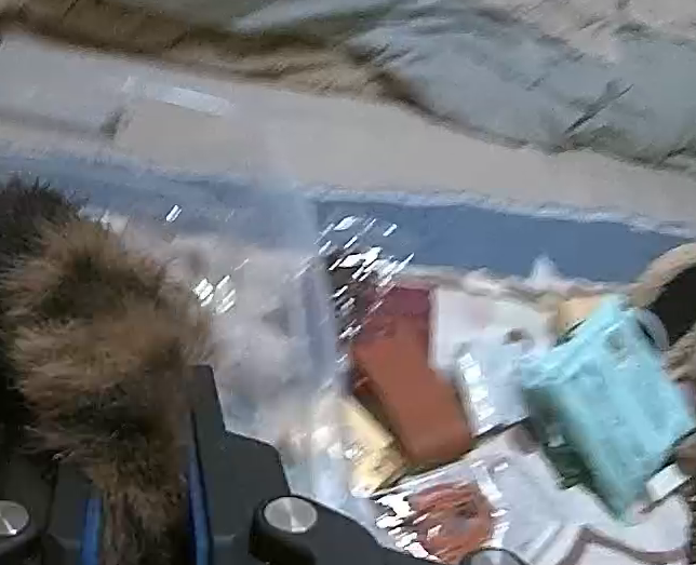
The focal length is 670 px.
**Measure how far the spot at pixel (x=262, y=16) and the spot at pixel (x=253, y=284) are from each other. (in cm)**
~34 cm

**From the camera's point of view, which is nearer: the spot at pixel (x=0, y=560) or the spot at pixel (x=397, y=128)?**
the spot at pixel (x=0, y=560)

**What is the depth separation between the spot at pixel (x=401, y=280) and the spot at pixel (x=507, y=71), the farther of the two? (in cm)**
~24 cm

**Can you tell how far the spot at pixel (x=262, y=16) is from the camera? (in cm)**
~67 cm

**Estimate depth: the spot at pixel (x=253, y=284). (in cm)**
~48 cm

